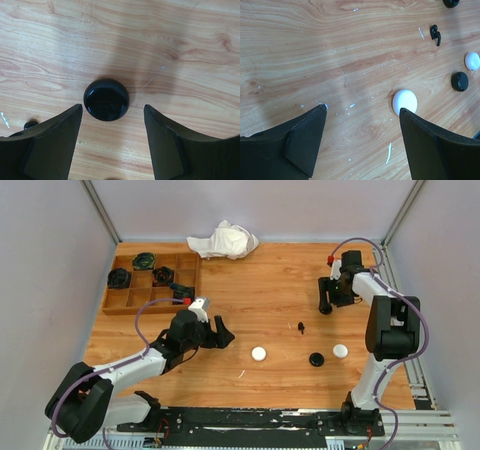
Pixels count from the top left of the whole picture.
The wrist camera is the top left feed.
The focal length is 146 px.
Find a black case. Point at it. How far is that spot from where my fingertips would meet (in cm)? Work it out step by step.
Where the fingertips would meet: pixel (112, 108), depth ≈ 14.9 cm
Black case: pixel (106, 99), depth ≈ 14.8 cm
Forward = object depth - fingertip depth = 14.8 - 14.9 = -0.1 cm
Right of the fingertips ≈ -0.6 cm
Down from the fingertips ≈ -0.9 cm
Straight-line distance = √(forward² + right² + down²) = √((-0.1)² + (-0.6)² + (-0.9)²) = 1.1 cm
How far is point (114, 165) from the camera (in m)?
0.219
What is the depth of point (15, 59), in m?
0.159
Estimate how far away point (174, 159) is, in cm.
7.2
